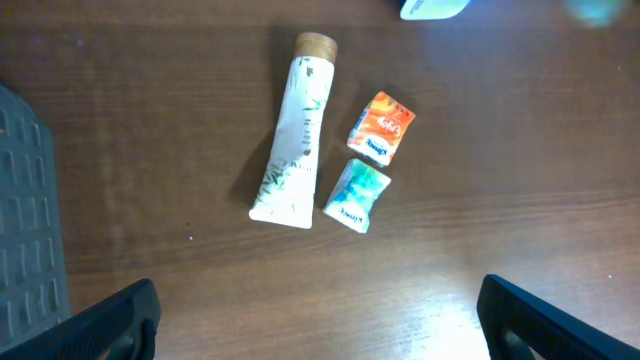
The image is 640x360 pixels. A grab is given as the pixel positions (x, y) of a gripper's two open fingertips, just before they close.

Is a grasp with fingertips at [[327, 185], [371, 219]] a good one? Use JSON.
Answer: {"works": true}

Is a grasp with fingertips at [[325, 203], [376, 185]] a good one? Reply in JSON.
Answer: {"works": false, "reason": "too_narrow"}

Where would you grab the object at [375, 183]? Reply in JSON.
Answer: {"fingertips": [[327, 180], [374, 207]]}

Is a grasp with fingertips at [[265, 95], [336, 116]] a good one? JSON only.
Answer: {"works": true}

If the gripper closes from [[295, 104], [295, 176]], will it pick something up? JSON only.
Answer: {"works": false, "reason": "too_narrow"}

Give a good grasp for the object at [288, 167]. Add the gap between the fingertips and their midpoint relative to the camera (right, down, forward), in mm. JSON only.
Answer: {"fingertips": [[266, 126], [324, 138]], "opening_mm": 67, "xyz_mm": [-28, -55, 371]}

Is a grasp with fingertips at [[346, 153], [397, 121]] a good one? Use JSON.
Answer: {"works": false, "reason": "finger_hits_object"}

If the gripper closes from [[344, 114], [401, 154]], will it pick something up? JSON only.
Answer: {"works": true}

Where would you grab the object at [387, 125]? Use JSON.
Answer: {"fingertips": [[350, 114], [400, 146]]}

